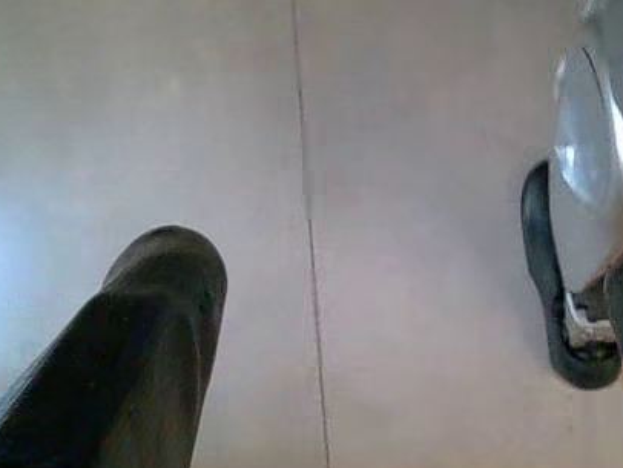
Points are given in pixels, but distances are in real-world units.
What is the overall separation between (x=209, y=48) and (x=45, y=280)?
0.873ft

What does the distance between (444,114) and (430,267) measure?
0.134 m

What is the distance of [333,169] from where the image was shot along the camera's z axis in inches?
21.90

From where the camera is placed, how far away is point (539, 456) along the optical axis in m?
0.544

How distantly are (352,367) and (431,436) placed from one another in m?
0.097

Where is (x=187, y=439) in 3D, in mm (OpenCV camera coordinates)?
(-16, 27, 85)

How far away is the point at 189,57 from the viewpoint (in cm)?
57.4

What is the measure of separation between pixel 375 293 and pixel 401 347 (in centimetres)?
5.4

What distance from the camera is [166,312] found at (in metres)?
0.077

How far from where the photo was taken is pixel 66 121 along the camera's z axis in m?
0.602

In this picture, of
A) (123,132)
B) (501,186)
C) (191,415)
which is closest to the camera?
(191,415)

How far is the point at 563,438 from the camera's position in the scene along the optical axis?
53.7 centimetres

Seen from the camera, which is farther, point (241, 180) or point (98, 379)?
point (241, 180)

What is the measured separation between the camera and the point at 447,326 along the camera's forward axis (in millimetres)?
550

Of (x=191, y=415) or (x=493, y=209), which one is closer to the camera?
(x=191, y=415)

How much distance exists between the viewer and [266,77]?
22.10 inches

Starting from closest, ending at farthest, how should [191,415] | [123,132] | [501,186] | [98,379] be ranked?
1. [98,379]
2. [191,415]
3. [501,186]
4. [123,132]

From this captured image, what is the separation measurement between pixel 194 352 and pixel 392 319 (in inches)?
19.14

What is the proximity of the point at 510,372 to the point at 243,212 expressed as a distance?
27.9 centimetres

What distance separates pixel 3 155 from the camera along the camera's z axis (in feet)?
2.030

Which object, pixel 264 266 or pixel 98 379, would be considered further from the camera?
pixel 264 266

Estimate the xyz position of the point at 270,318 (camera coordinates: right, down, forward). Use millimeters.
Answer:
(-37, 77, 584)

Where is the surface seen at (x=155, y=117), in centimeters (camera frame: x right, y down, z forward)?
(-13.9, -10.5, 58.5)
